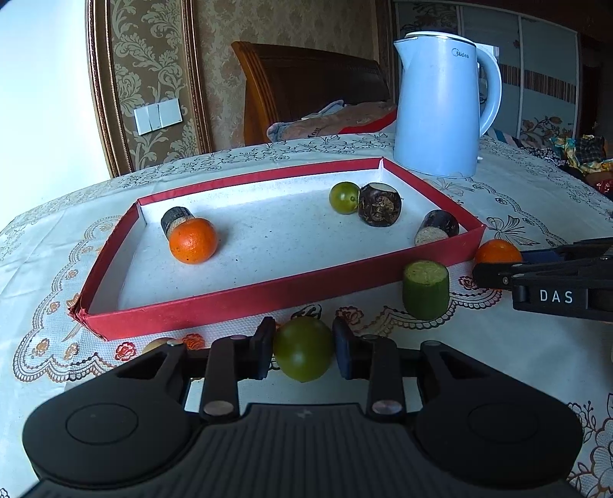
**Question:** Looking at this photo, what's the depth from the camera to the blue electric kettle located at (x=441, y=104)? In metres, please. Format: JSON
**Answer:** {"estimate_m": 0.350}

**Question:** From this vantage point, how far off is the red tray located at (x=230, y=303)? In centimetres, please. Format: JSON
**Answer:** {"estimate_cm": 17.4}

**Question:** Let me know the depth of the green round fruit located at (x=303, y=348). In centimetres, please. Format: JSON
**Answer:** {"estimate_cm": 13.0}

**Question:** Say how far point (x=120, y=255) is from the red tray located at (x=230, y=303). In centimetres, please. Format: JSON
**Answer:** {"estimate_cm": 14.8}

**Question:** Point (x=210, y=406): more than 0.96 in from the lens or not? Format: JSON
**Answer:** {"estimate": true}

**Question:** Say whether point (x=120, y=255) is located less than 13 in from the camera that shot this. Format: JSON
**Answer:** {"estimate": true}

